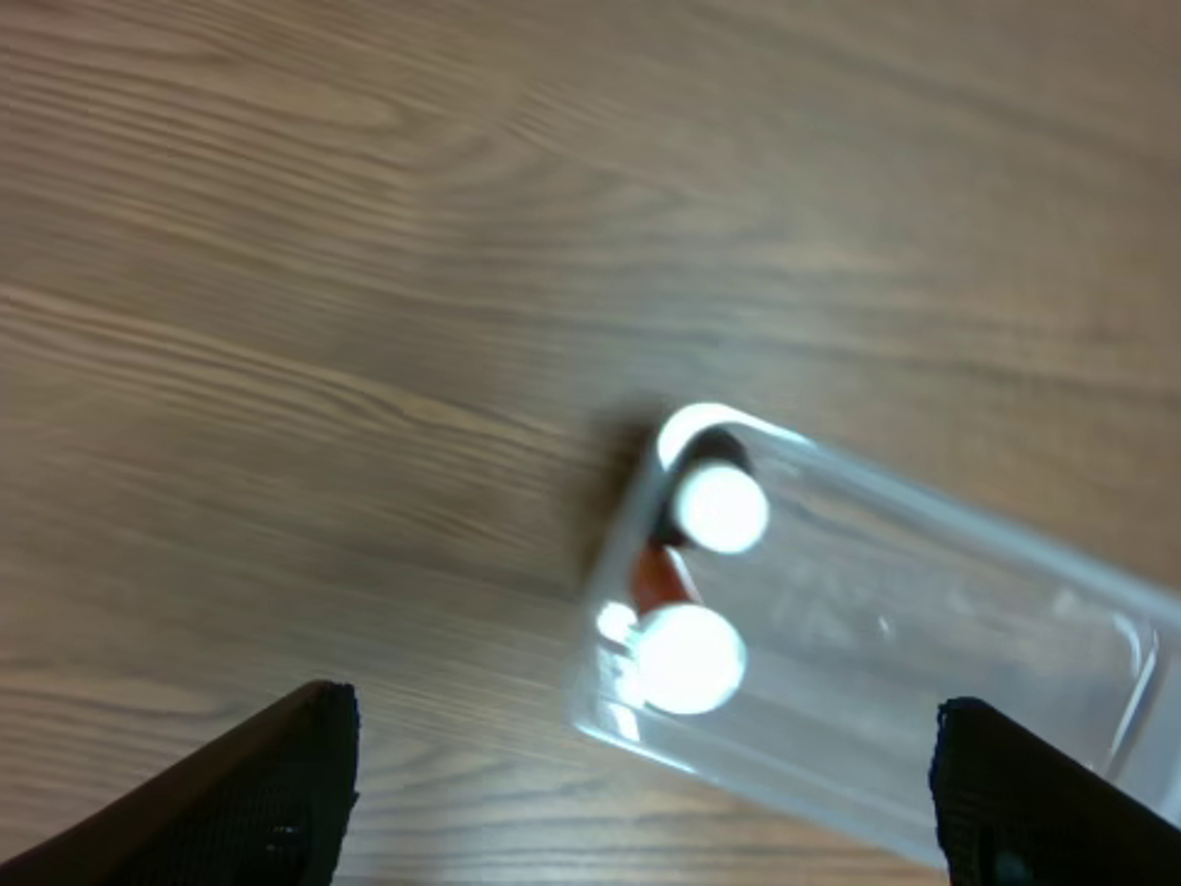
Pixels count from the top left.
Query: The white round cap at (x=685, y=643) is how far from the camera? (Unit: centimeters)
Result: 24.6 centimeters
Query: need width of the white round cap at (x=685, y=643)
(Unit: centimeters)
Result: 3.4 centimeters
